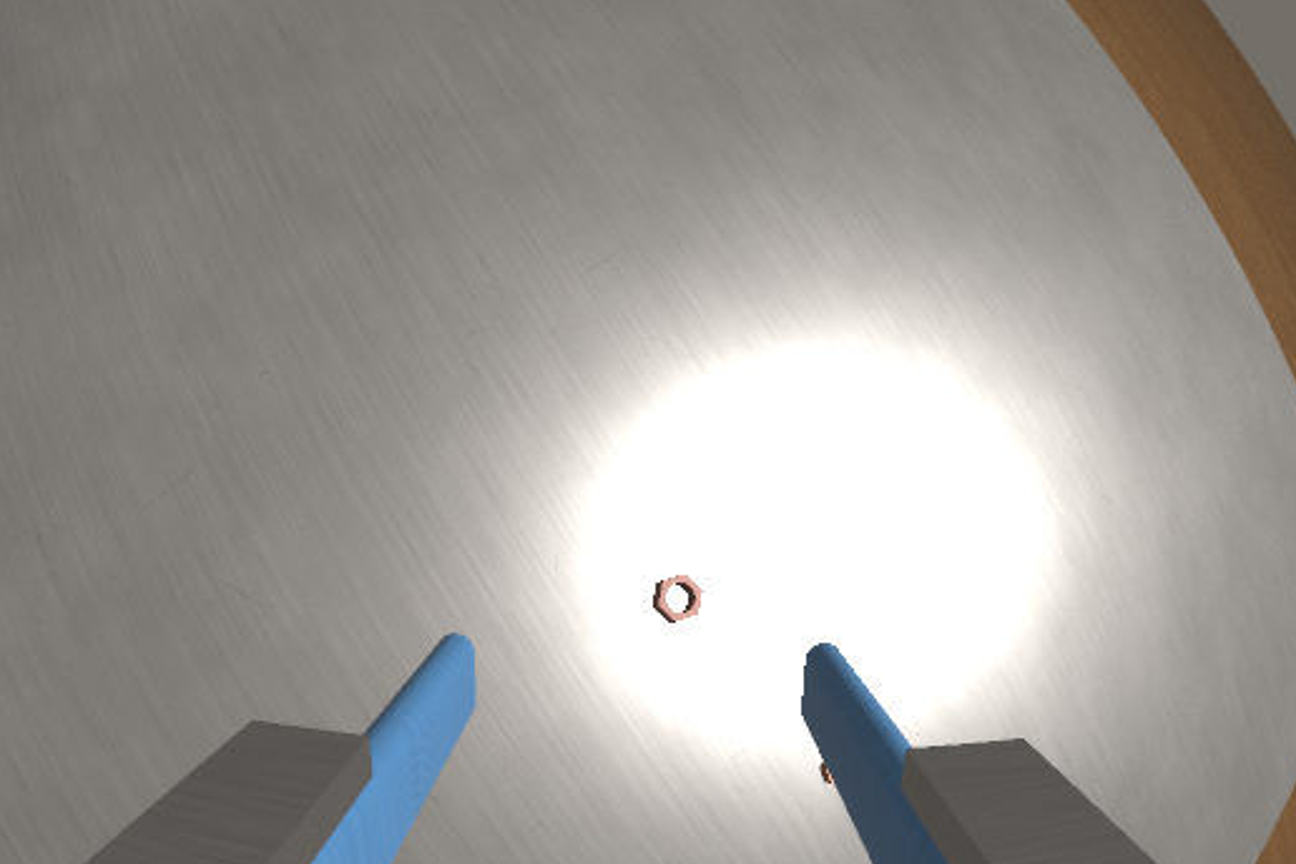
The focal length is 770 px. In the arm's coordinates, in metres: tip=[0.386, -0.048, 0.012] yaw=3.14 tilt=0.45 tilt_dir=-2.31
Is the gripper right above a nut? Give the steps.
Nut: pixel (691, 596)
Going straight down, the gripper lands at: (573, 671)
Gap right in the picture ≈ 0.034 m
Gap up in the picture ≈ 0.023 m
Picture right, in the arm's axes = (cos(yaw), sin(yaw)) = (cos(3.14), sin(3.14)) = (-1.000, 0.002)
Picture up, in the arm's axes = (-sin(yaw), cos(yaw)) = (-0.002, -1.000)
Move = gap right × picture right + gap up × picture up = 0.034 × (-1.000, 0.002) + 0.023 × (-0.002, -1.000) = (-0.034, -0.023) m
Target = tip + move = (0.386, -0.048) + (-0.034, -0.023) = (0.352, -0.071) m
Length of the move = √((-0.034)² + (-0.023)²) = 0.041 m
Lined up (within 0.02 m)? 0.041 ≥ 0.02, so no
